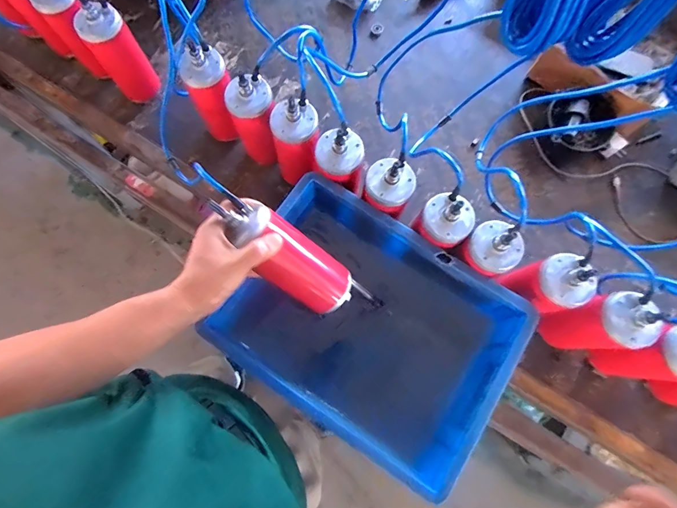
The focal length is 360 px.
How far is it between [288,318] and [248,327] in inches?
2.56

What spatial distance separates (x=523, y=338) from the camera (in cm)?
51.0

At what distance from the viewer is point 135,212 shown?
143.0cm

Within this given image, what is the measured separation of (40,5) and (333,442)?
128.7cm

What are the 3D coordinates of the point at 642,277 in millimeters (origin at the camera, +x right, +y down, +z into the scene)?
(401, 31, 491)

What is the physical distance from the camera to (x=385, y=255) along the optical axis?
0.598m

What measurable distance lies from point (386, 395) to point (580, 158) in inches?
23.73

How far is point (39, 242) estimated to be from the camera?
1356 millimetres

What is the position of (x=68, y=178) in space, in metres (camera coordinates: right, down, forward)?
(-1.104, -0.308, 1.451)

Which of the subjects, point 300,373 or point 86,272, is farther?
point 86,272

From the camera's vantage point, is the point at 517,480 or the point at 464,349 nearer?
the point at 464,349

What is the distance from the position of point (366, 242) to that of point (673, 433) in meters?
0.598

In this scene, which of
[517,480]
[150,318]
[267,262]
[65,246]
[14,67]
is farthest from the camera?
[65,246]

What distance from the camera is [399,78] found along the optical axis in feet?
2.592

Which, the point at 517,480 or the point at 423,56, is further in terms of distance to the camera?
the point at 517,480

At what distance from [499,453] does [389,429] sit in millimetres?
932

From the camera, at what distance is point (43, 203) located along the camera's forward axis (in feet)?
4.448

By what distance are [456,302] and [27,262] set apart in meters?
1.572

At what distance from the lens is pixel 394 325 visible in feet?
1.959

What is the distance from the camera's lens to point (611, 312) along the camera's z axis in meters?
0.498

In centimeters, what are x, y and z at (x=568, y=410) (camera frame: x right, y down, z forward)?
(38.7, 26.4, 62.3)

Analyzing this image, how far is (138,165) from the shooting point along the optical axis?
3.981 feet

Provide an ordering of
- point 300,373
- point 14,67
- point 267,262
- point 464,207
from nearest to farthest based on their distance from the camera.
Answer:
point 267,262
point 464,207
point 300,373
point 14,67
